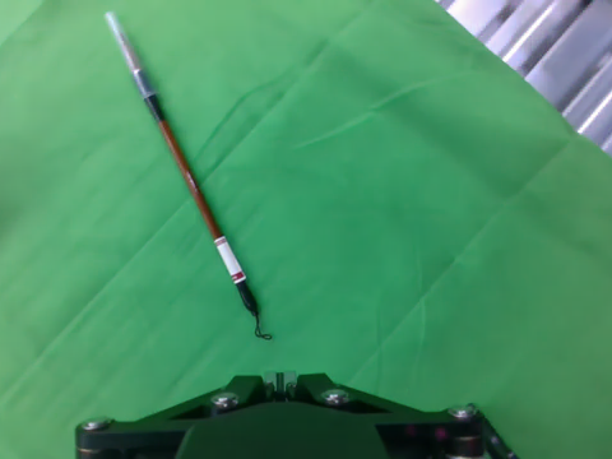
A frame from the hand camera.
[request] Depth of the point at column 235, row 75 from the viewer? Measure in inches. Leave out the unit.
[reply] 17.0
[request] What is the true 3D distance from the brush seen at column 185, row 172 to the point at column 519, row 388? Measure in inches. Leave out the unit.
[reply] 11.7
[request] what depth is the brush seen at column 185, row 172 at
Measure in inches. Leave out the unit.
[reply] 16.8
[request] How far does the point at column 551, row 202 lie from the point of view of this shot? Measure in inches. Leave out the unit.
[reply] 17.3
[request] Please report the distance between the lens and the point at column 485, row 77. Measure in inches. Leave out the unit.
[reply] 17.3
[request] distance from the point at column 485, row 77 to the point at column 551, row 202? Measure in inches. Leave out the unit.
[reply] 4.2
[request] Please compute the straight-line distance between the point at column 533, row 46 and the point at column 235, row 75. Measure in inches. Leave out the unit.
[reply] 9.1
